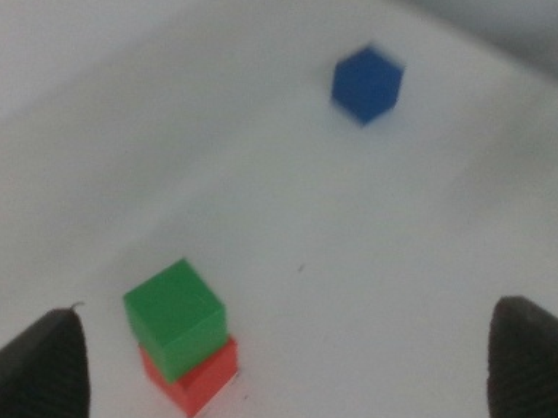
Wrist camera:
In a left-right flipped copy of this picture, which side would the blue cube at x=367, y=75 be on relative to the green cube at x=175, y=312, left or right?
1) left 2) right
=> 1) left
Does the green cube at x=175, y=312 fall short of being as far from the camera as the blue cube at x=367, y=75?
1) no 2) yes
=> 2) yes
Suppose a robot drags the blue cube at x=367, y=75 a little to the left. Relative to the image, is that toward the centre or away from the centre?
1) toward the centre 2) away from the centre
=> 1) toward the centre
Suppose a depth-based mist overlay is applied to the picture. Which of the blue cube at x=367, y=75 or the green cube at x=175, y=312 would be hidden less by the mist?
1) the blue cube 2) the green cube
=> 2) the green cube
